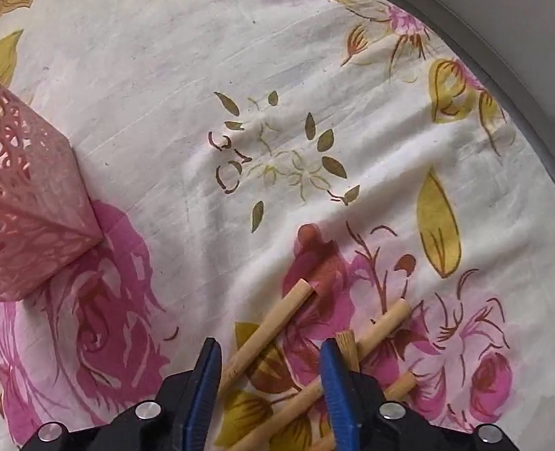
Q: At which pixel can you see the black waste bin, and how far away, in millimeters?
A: I can't tell, because I don't see any black waste bin.
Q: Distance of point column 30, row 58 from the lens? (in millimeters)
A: Around 170 mm
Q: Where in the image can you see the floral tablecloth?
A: column 284, row 76
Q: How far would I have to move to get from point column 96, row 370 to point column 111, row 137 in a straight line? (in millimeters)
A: Around 120 mm
